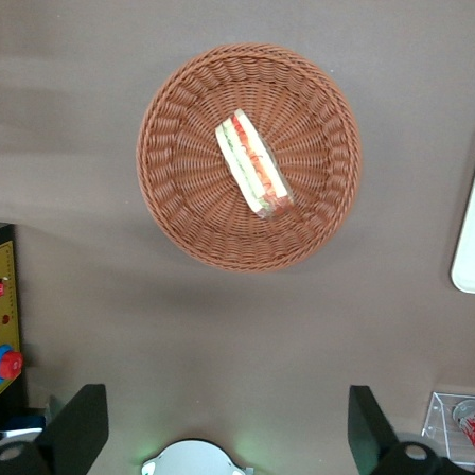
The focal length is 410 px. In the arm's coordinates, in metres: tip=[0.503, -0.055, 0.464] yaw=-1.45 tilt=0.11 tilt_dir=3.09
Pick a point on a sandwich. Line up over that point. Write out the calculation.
Sandwich: at (251, 166)
Going straight down, the gripper lands at: (257, 211)
Offset right in the image ≈ -0.004 m
Offset up in the image ≈ 0.070 m
Image right, in the arm's axes = (cos(yaw), sin(yaw)) = (cos(-1.45), sin(-1.45)) = (0.121, -0.993)
Image up, in the arm's axes = (-sin(yaw), cos(yaw)) = (0.993, 0.121)
Move = offset right × image right + offset up × image up = -0.004 × (0.121, -0.993) + 0.070 × (0.993, 0.121) = (0.069, 0.012) m
New position = tip + move = (0.503, -0.055) + (0.069, 0.012) = (0.572, -0.043) m
Distance to move = √(0.069² + 0.012²) = 0.070 m
Already lined up (within 0.02 m)? 0.070 ≥ 0.02, so no
